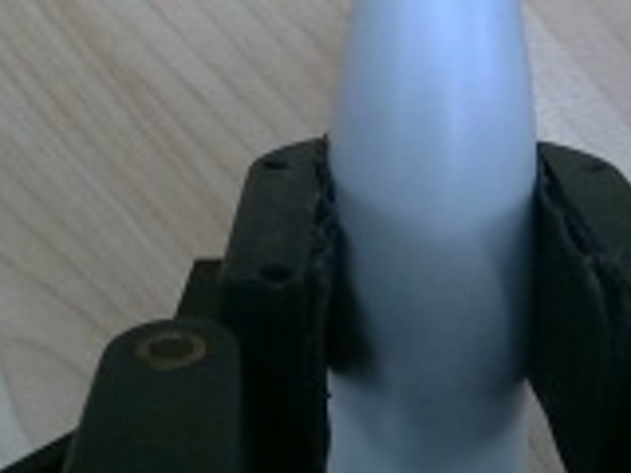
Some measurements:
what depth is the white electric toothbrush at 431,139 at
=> About 3.4 inches.
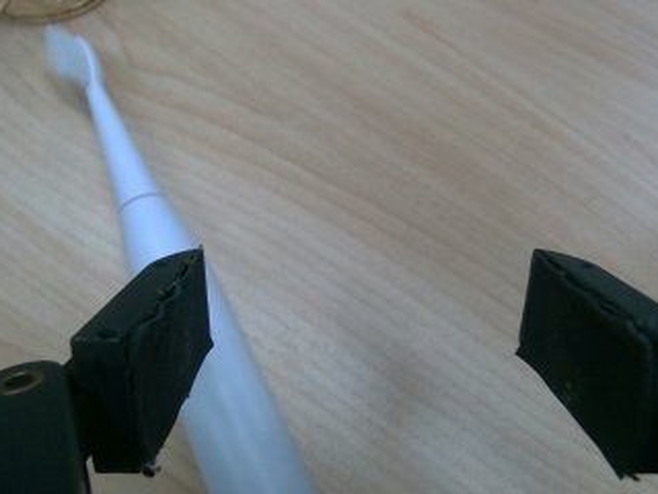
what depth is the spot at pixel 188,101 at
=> About 7.1 inches.
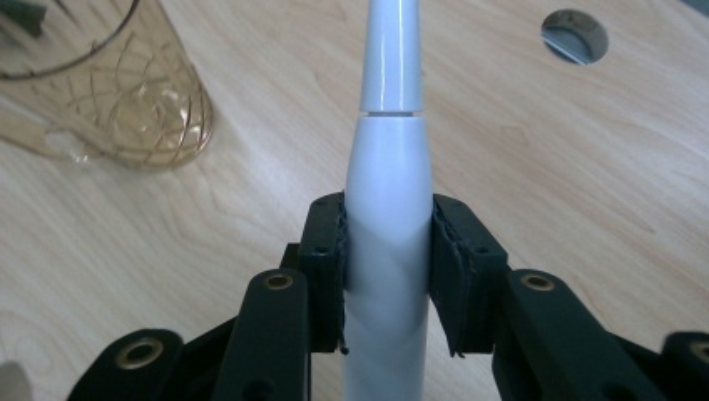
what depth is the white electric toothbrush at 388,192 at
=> About 3.4 inches.
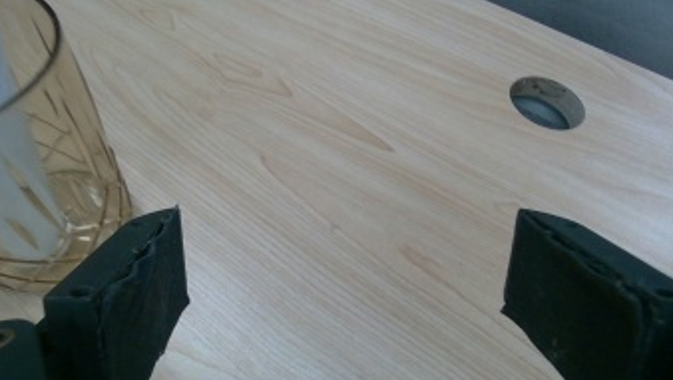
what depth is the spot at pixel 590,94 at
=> About 12.1 inches.
